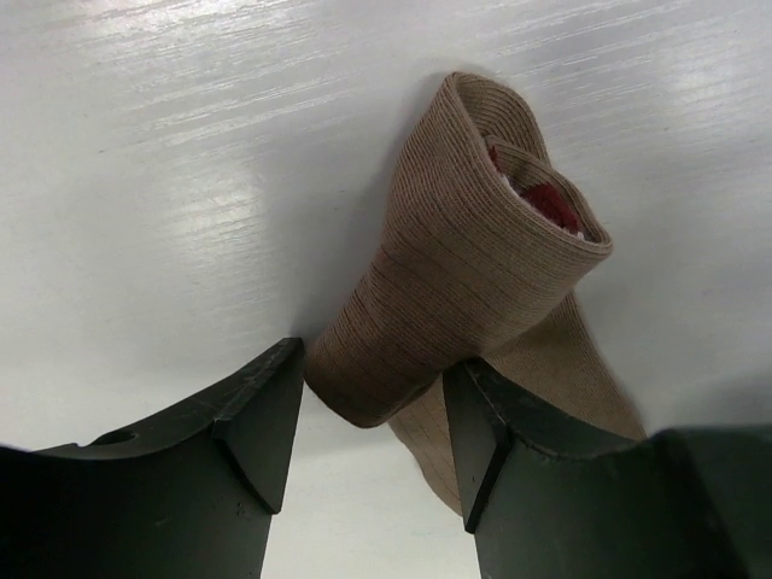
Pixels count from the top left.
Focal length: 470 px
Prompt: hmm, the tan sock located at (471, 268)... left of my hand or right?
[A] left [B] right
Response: [B] right

